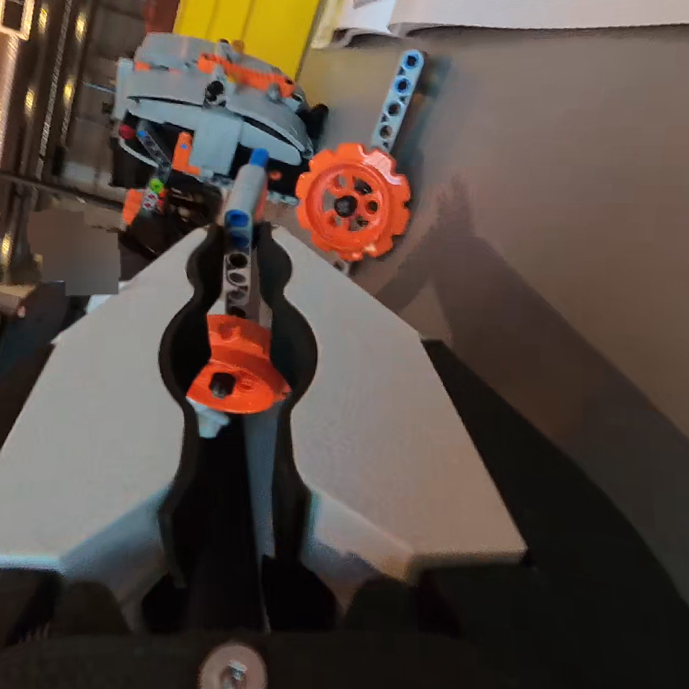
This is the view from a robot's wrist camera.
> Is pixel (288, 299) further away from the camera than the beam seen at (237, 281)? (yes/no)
no
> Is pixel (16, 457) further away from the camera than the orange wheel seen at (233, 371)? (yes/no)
no
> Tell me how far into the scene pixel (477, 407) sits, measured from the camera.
The depth is 8.9 cm.
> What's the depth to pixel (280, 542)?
Looks like 8.4 cm.
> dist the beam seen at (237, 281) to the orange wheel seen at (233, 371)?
Around 2.5 cm, point to point.
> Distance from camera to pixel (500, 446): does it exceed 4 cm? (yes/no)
yes
